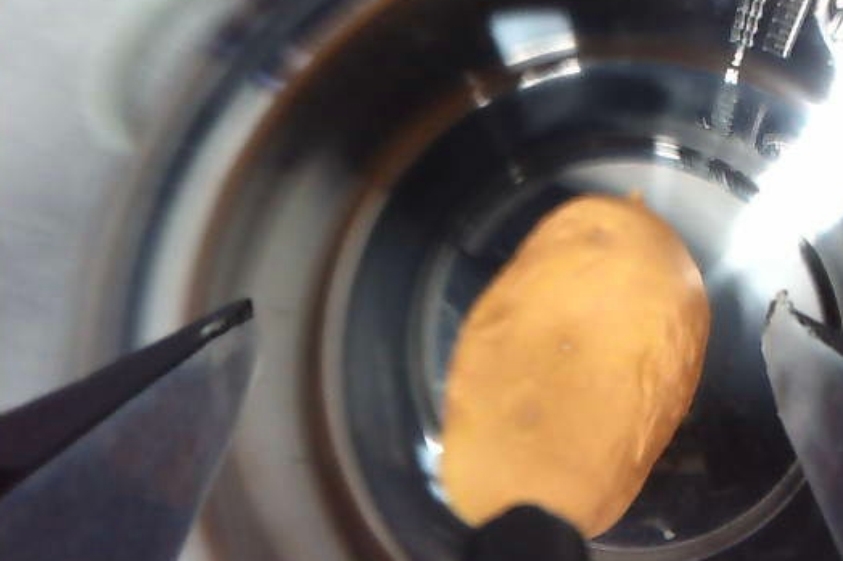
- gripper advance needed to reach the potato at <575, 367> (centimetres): 3
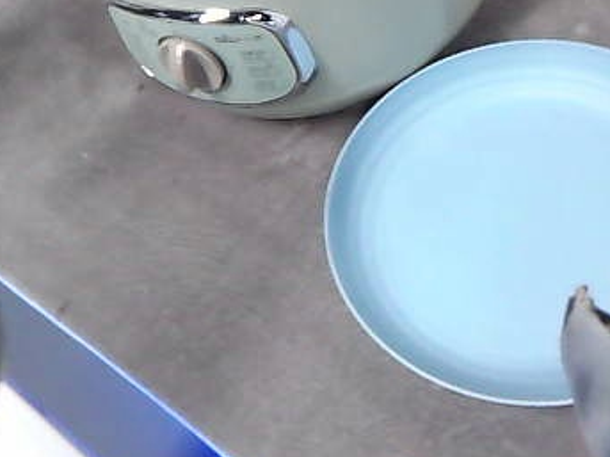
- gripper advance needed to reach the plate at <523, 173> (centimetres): 28
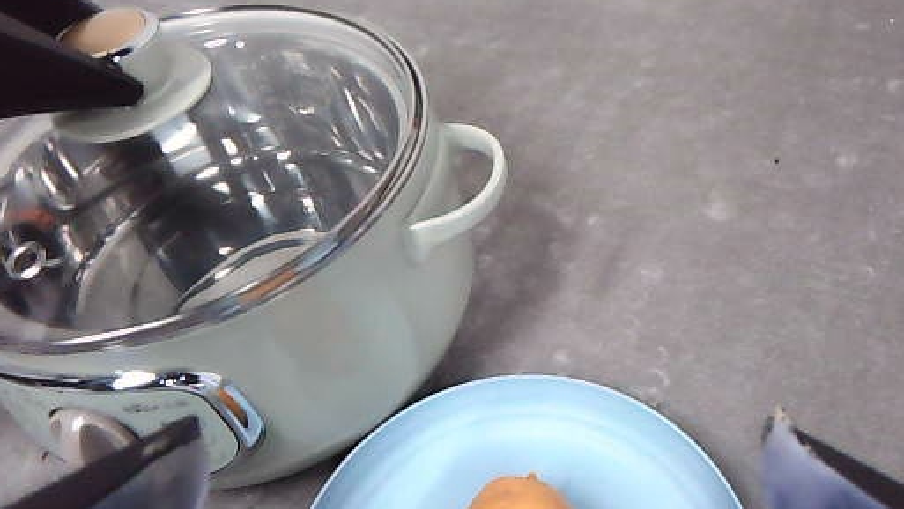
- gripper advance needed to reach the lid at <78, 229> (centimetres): 29
